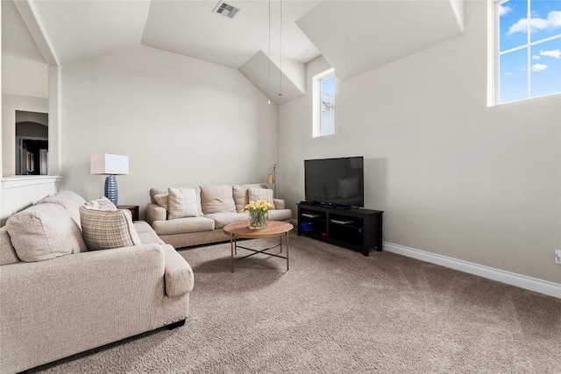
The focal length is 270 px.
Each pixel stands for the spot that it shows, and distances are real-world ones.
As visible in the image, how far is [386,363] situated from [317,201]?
310cm

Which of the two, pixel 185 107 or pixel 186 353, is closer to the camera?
pixel 186 353

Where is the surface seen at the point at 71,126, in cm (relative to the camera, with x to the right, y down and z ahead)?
(-308, -89, 394)

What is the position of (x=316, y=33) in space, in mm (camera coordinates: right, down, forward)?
(515, -2170, 3787)

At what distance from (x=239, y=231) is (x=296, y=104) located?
3355 mm

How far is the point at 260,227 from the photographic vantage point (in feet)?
9.96

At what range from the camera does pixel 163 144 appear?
183 inches

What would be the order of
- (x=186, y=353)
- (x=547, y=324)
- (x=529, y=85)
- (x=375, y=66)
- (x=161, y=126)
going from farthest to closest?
(x=161, y=126) → (x=375, y=66) → (x=529, y=85) → (x=547, y=324) → (x=186, y=353)

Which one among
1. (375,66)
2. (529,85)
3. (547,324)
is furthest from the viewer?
(375,66)

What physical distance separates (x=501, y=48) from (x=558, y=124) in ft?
3.24

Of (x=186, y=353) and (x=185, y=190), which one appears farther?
(x=185, y=190)

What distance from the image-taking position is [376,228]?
11.9ft

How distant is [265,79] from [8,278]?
15.7ft

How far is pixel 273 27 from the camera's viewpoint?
396cm

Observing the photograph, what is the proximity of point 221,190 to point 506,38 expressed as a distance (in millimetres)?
4191

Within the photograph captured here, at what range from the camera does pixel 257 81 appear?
17.8ft

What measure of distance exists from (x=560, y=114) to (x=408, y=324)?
219cm

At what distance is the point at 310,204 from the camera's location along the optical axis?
178 inches

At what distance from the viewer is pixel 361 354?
1.57 meters

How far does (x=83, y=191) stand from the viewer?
4.04 meters

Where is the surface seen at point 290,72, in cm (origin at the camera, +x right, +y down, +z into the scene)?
(19, -213, 497)

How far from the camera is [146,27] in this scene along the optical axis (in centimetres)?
392

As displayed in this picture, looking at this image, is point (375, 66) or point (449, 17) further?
point (375, 66)
